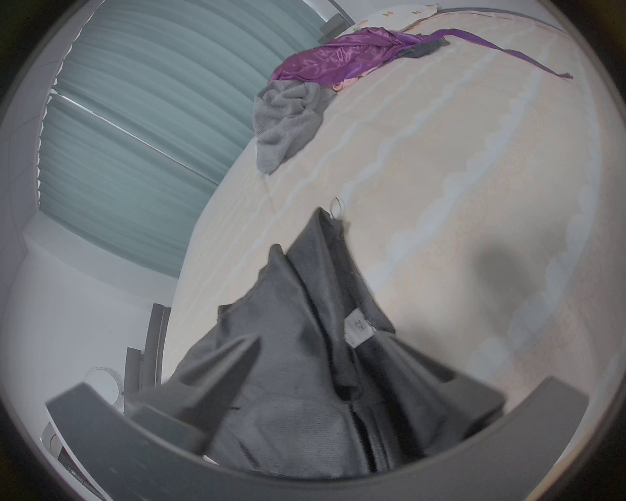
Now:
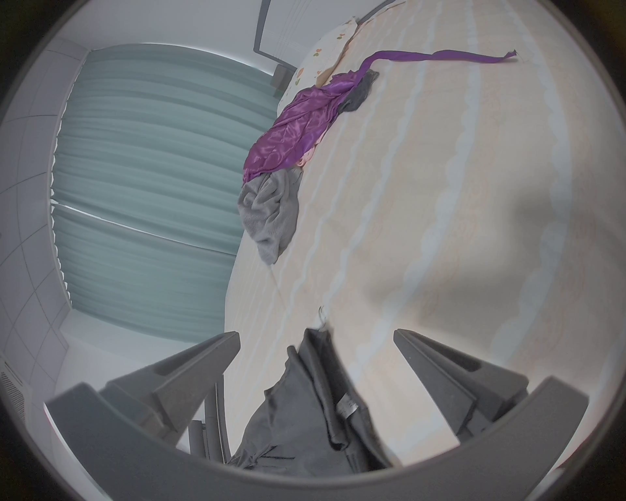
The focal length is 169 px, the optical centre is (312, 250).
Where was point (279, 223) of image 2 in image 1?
[299, 123]
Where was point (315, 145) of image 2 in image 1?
[359, 76]
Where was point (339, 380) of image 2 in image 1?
[350, 286]
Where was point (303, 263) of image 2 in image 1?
[317, 162]
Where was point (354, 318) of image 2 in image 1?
[392, 204]
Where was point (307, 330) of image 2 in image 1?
[319, 211]
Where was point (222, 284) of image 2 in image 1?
[195, 213]
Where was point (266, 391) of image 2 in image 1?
[221, 308]
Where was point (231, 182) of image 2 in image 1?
[243, 111]
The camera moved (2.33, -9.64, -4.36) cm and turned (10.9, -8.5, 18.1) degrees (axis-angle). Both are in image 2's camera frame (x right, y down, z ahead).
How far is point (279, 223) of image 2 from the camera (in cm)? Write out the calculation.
In image 1: (299, 123)
Lens distortion: too large to triangulate
Depth ≈ 32.0 cm
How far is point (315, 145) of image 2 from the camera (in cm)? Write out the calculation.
In image 1: (359, 76)
Lens distortion: too large to triangulate
Depth ≈ 36.6 cm
